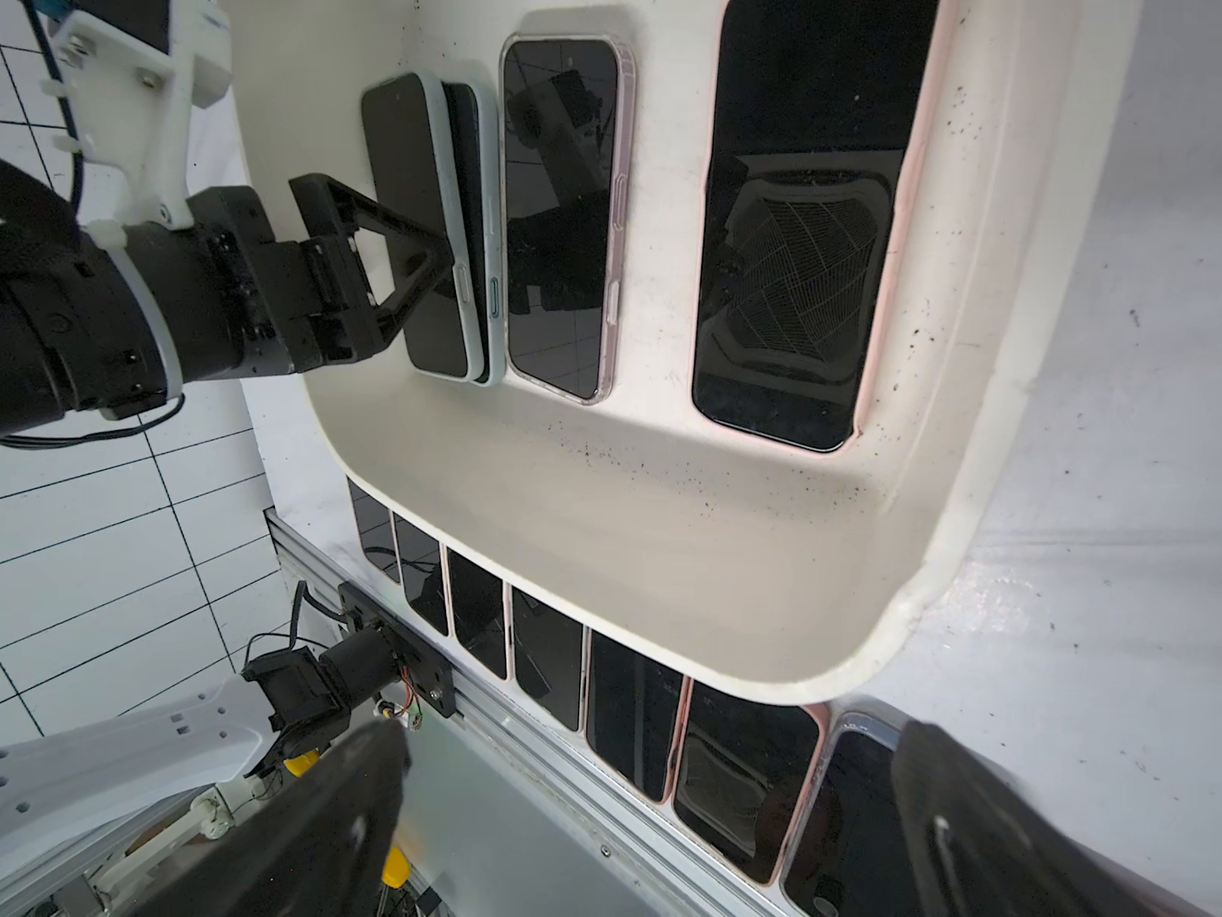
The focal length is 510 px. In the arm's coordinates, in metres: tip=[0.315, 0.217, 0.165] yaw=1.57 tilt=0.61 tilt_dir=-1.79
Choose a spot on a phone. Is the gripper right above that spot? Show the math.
Phone: pixel (565, 74)
Spot straight below the gripper: (859, 488)
Error right in the picture ≈ -0.140 m
Error up in the picture ≈ 0.153 m
Picture right, in the arm's axes = (cos(yaw), sin(yaw)) = (cos(1.57), sin(1.57)) = (0.001, 1.000)
Picture up, in the arm's axes = (-sin(yaw), cos(yaw)) = (-1.000, 0.001)
Move = error right * picture right + error up * picture up = -0.140 * (0.001, 1.000) + 0.153 * (-1.000, 0.001) = (-0.153, -0.140) m
Target = tip + move = (0.315, 0.217) + (-0.153, -0.140) = (0.162, 0.077) m
Length of the move = sqrt((-0.153)^2 + (-0.140)^2) = 0.207 m
Lined up (within 0.02 m)? 0.207 >= 0.02, so no
